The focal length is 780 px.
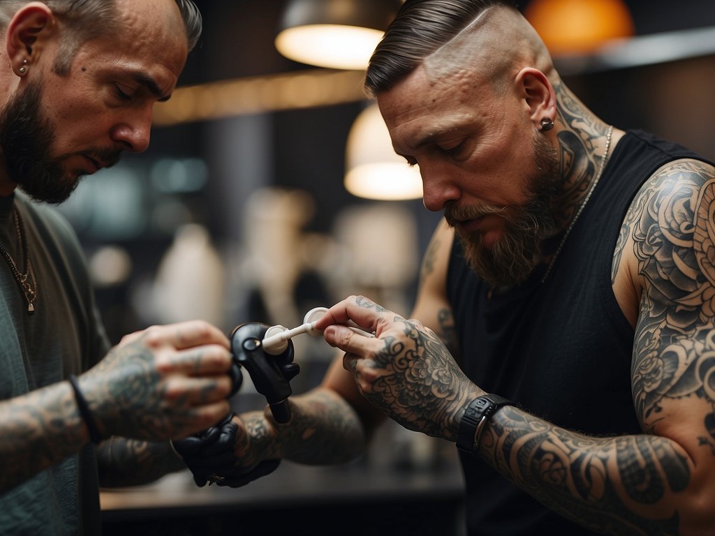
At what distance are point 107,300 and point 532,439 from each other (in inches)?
210

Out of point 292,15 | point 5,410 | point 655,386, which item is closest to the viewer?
point 5,410

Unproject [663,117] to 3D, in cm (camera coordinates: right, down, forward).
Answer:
(219, -108, 569)

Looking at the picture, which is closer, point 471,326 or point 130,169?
point 471,326

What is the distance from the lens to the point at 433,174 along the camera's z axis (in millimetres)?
1676

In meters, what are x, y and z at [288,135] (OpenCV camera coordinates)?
(-0.61, -1.17, 6.80)

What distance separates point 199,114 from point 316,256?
172 centimetres

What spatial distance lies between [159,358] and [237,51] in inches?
231

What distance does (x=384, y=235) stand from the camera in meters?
6.38

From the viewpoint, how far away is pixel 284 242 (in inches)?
248

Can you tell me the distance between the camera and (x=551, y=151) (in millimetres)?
1679

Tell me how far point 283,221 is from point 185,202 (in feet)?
3.08

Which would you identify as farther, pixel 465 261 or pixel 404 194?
pixel 404 194

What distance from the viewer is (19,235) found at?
1.65m

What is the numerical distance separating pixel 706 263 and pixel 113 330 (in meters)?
5.00

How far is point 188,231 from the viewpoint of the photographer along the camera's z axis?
5798 mm

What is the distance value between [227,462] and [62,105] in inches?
31.0

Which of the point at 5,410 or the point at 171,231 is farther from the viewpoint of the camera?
the point at 171,231

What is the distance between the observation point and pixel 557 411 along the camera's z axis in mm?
1600

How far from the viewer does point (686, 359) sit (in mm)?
1370

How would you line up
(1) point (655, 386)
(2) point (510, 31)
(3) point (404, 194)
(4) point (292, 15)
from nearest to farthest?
(1) point (655, 386), (2) point (510, 31), (4) point (292, 15), (3) point (404, 194)

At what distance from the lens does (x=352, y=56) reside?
2485 millimetres

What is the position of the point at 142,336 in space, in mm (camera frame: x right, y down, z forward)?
(-348, 110, 1242)
